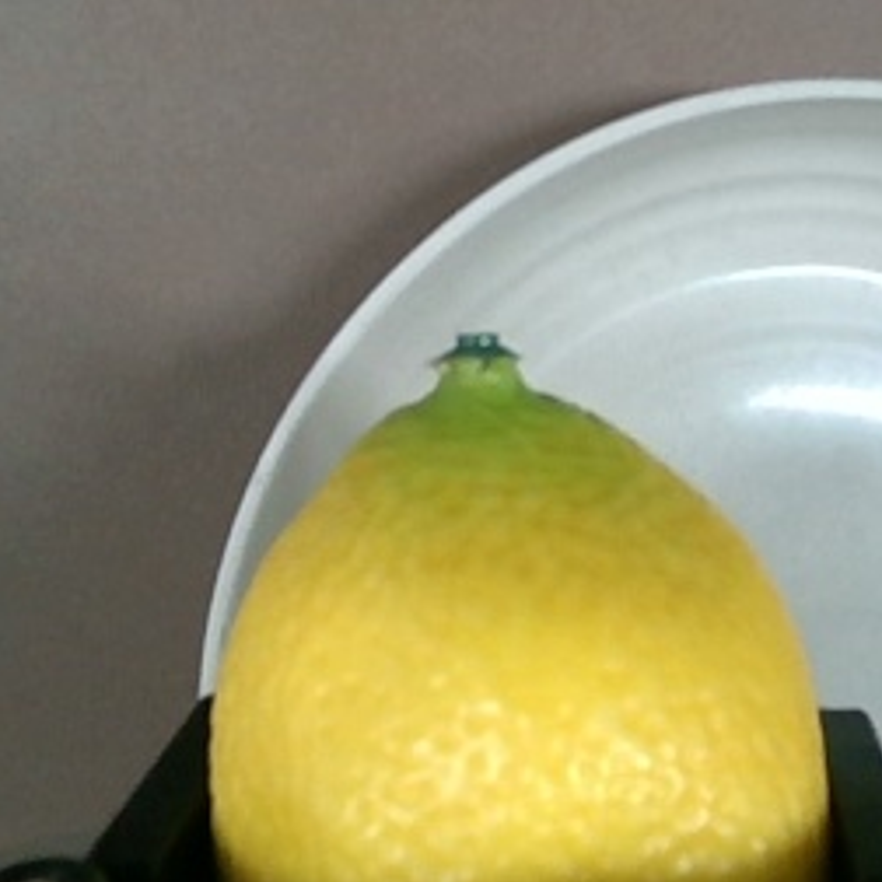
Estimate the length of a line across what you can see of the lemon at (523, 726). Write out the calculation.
True span ≈ 5.7 cm
Endpoints: (211, 726), (817, 726)
Span in the image = 817 − 211 = 606 px
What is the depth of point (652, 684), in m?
0.116
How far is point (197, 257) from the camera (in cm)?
21.7
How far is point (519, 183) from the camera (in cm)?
19.7
